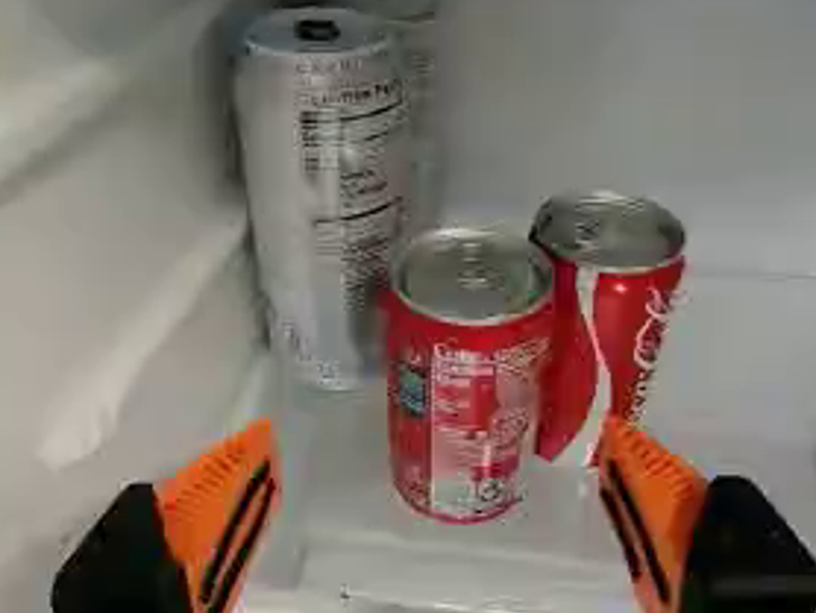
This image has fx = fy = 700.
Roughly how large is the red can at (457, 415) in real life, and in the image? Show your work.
Physical size ≈ 10.9 cm
Edges: (444, 520), (480, 232)
Apparent size = √((480 − 444)² + (520 − 232)²) = 290 px
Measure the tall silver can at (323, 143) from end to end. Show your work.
Physical size ≈ 15.8 cm
Edges: (315, 11), (340, 385)
Apparent size = √((340 − 315)² + (385 − 11)²) = 375 px
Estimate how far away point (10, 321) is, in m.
0.178
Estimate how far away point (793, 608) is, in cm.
12.3
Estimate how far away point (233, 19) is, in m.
0.273
